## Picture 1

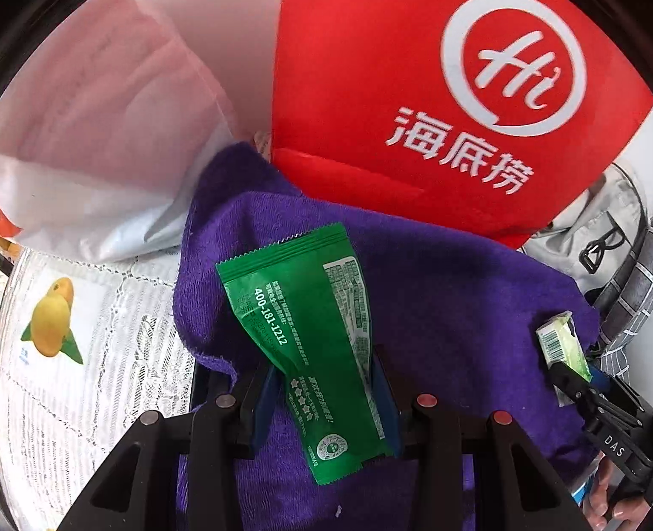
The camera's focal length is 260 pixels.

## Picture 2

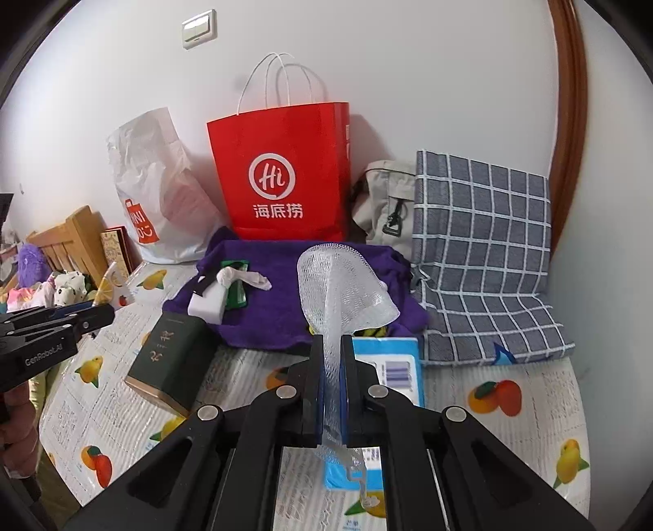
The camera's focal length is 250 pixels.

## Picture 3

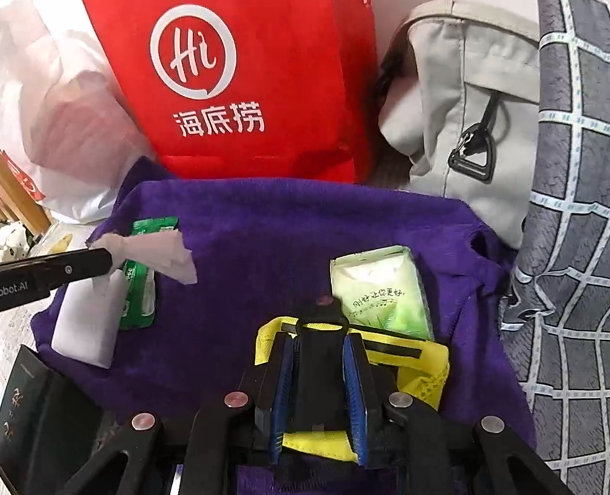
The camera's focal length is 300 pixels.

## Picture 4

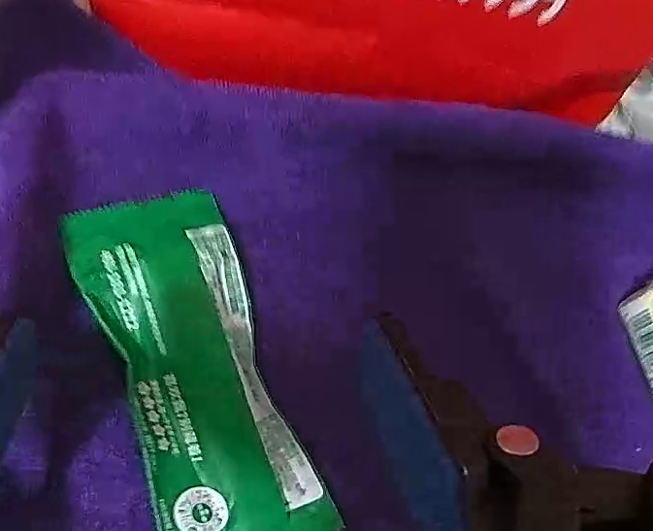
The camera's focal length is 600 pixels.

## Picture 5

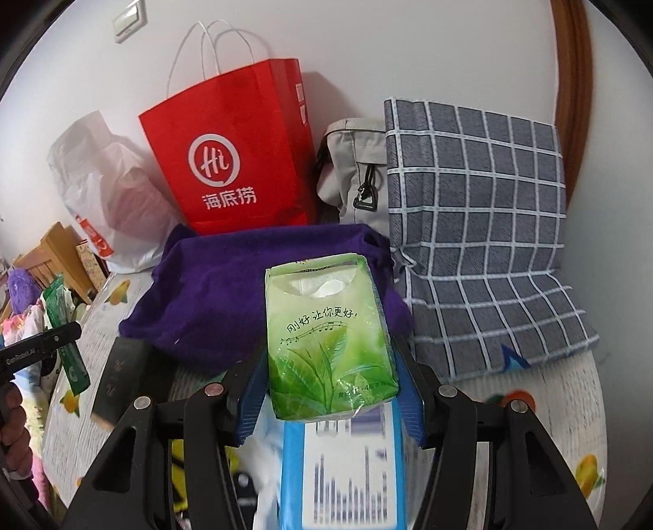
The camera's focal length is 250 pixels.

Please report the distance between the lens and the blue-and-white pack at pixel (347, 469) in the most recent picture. The blue-and-white pack at pixel (347, 469) in the most recent picture sits about 0.129 m away.
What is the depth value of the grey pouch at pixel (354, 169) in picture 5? The grey pouch at pixel (354, 169) in picture 5 sits about 0.326 m away.
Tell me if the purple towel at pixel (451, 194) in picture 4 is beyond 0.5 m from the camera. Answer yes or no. no
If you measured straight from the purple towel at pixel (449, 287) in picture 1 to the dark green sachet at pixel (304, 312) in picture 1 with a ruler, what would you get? Just about 0.134 m.
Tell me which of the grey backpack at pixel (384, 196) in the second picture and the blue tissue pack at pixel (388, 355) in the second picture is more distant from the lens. Probably the grey backpack.
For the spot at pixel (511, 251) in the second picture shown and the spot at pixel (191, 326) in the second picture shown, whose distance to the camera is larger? Looks like the spot at pixel (511, 251) in the second picture shown.
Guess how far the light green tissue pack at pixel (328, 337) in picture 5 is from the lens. About 0.102 m.
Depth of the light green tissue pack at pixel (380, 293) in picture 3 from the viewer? The camera is 0.175 m from the light green tissue pack at pixel (380, 293) in picture 3.
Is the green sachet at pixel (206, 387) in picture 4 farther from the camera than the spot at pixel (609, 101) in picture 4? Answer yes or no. no
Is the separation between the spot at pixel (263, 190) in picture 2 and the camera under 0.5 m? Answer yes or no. yes
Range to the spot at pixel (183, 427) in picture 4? It's roughly 0.173 m from the lens.
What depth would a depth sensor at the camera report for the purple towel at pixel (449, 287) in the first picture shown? It's 0.180 m away.
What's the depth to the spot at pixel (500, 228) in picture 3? Depth: 0.186 m.
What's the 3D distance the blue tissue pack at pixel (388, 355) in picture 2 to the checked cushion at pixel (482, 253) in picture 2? That's roughly 0.233 m.
